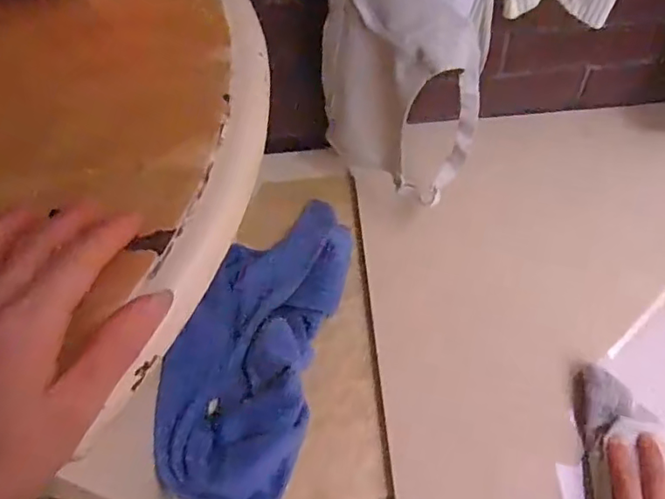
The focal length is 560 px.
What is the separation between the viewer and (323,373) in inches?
21.74

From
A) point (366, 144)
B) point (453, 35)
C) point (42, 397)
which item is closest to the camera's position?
point (42, 397)

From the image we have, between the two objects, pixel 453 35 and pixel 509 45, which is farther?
pixel 509 45

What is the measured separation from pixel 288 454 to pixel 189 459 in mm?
85

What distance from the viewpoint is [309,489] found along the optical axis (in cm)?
51.4

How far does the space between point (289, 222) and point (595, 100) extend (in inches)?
17.00

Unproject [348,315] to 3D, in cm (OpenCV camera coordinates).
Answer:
(1.8, 6.7, 58.6)

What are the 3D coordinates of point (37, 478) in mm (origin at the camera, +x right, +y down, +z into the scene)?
(-107, 82, 220)

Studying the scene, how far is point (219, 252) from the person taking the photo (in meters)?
0.30

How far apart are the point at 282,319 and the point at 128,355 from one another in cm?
31.7

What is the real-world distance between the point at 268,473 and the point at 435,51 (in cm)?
39.5

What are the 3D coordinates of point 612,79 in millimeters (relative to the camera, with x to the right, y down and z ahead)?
(357, -217, 667)

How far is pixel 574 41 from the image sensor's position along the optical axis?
0.65 metres

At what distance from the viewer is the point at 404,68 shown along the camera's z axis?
481 millimetres

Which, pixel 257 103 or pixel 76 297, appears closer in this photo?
pixel 76 297

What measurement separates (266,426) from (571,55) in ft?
1.82

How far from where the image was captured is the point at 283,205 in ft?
2.19

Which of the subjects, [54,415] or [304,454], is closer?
[54,415]

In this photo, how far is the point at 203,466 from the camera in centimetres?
50.2

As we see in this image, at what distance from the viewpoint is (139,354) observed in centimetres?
25.4

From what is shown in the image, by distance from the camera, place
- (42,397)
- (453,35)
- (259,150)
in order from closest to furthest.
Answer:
(42,397)
(259,150)
(453,35)

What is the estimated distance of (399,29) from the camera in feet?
1.51

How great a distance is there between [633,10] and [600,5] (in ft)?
0.56
